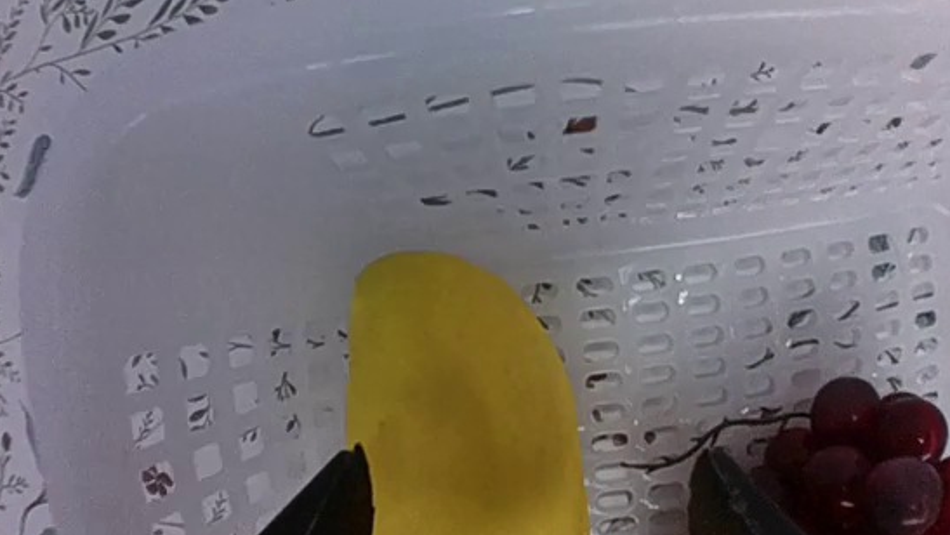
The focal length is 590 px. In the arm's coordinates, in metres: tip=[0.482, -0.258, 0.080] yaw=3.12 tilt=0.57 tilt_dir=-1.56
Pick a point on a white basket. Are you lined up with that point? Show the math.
White basket: at (765, 162)
Going straight down, the gripper lands at: (535, 430)
Offset right in the picture ≈ 0.072 m
Offset up in the picture ≈ 0.067 m
Picture right, in the arm's axes = (cos(yaw), sin(yaw)) = (cos(3.12), sin(3.12)) = (-1.000, 0.022)
Picture up, in the arm's axes = (-sin(yaw), cos(yaw)) = (-0.022, -1.000)
Move = offset right × picture right + offset up × picture up = 0.072 × (-1.000, 0.022) + 0.067 × (-0.022, -1.000) = (-0.073, -0.065) m
Target = tip + move = (0.482, -0.258) + (-0.073, -0.065) = (0.409, -0.323) m
Distance to move = √((-0.073)² + (-0.065)²) = 0.098 m
Lined up (within 0.02 m)? 0.098 ≥ 0.02, so no
